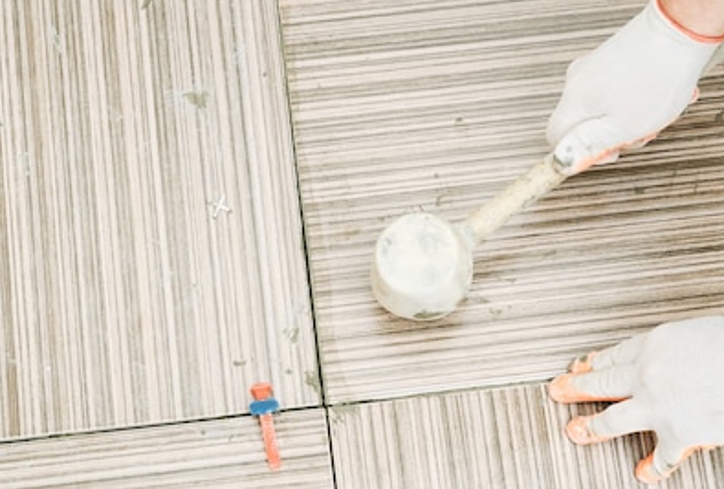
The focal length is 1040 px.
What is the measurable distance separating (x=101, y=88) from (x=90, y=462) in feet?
1.51

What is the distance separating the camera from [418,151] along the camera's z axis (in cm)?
130

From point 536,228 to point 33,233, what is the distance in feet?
2.02

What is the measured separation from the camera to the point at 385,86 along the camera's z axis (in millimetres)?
1316

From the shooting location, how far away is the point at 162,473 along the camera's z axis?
1232mm

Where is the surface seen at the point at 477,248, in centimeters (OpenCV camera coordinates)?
(14, 0, 126)

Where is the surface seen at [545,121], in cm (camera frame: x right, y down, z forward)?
(23, -16, 130)

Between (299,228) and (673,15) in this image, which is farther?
(299,228)

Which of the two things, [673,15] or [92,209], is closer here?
[673,15]

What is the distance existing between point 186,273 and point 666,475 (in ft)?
2.04

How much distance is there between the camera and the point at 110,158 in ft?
4.31

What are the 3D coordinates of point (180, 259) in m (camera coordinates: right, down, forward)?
(-0.22, 0.02, 1.28)

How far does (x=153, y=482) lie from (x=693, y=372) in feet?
2.06

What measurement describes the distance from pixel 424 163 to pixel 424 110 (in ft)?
0.23

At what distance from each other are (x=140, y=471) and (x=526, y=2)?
755 millimetres

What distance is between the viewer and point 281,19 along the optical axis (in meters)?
1.34

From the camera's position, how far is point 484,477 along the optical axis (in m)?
1.23

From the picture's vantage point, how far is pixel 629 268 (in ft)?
4.15

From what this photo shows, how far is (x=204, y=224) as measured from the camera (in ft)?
4.24

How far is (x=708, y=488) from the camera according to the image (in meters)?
1.22
